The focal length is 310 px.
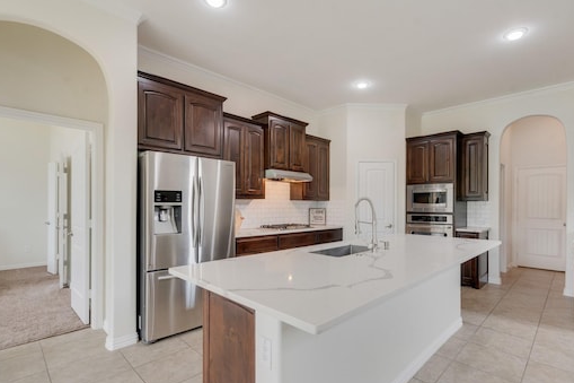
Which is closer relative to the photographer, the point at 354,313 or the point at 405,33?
the point at 354,313

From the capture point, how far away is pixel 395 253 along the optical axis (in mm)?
2200

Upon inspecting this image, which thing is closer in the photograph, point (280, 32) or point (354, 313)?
point (354, 313)

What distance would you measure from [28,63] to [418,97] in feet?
15.1

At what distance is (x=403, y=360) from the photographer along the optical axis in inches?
81.4

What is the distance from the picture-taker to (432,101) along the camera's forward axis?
4807 millimetres

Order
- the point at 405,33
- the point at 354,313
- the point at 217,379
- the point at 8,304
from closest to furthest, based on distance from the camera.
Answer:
the point at 354,313, the point at 217,379, the point at 405,33, the point at 8,304

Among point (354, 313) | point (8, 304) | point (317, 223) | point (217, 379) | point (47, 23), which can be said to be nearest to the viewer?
point (354, 313)

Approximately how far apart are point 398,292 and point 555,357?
217 cm

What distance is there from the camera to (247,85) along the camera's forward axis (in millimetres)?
4437

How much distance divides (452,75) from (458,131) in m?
1.12

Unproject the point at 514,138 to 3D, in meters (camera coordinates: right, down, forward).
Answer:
(4.54, -1.05, 5.79)

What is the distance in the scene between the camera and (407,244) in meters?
2.65

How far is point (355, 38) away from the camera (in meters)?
3.09

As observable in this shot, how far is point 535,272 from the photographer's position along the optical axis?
513 centimetres

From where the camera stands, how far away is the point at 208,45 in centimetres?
337

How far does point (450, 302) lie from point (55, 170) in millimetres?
5587

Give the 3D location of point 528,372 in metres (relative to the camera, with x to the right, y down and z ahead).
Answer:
(1.82, 1.36, 2.11)

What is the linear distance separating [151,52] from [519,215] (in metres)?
6.78

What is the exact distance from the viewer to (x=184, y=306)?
3008 mm

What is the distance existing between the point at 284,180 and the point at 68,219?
9.55 ft

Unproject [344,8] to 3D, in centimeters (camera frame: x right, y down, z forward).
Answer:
(50, -152, 262)

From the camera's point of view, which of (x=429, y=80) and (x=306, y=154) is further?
(x=306, y=154)
